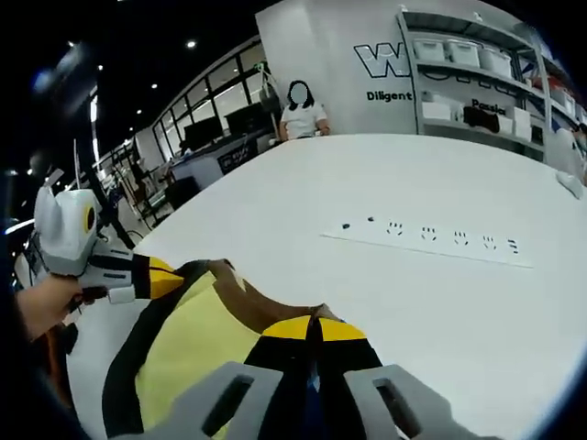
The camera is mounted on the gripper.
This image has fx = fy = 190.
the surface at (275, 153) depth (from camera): 0.673 m
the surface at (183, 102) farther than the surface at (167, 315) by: 3.155 m
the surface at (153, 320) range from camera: 0.149 m
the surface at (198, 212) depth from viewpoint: 0.405 m
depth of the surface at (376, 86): 1.631 m
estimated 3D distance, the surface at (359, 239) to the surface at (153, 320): 0.255 m
